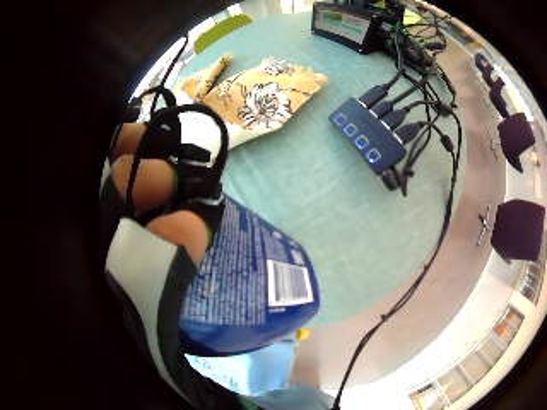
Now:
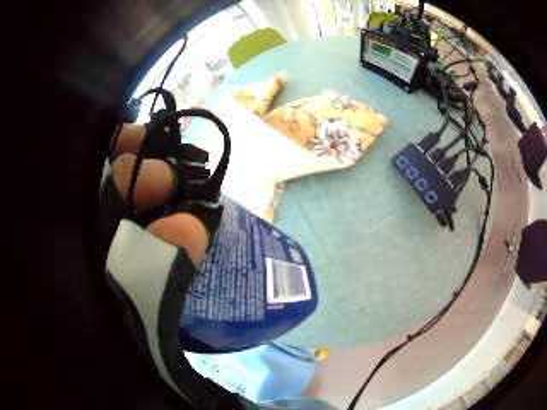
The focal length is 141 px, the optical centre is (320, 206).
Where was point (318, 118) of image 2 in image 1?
[249, 87]
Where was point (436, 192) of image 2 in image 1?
[380, 149]
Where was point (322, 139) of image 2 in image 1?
[251, 107]
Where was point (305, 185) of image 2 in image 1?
[237, 159]
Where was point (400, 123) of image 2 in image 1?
[346, 82]
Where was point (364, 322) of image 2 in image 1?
[322, 299]
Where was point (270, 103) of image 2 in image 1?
[212, 83]
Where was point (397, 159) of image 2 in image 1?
[334, 117]
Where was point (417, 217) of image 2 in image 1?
[365, 182]
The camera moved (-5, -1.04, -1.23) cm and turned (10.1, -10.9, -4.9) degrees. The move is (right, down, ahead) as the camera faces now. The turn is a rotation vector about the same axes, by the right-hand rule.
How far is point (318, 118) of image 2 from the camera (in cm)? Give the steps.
Match in image 1: (249, 87)
Lens distortion: too large to triangulate
Depth ≈ 17.3 cm
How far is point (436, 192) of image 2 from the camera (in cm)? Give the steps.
Match in image 1: (380, 149)
Lens distortion: too large to triangulate
Depth ≈ 12.7 cm
